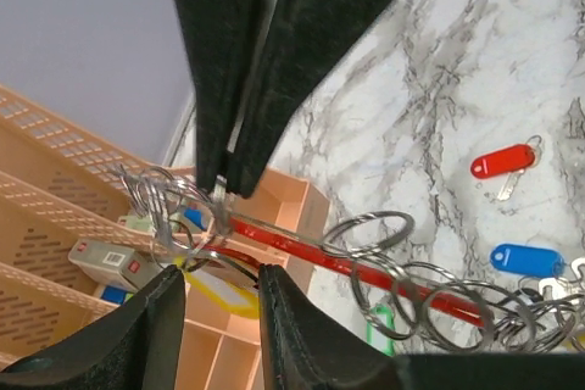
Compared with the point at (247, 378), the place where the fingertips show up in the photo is higher.
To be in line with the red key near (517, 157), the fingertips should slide 9.1 inches right.
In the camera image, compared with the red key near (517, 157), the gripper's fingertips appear lower.
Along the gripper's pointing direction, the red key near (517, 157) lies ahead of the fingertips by 7.8 inches.
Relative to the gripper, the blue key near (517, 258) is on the right.
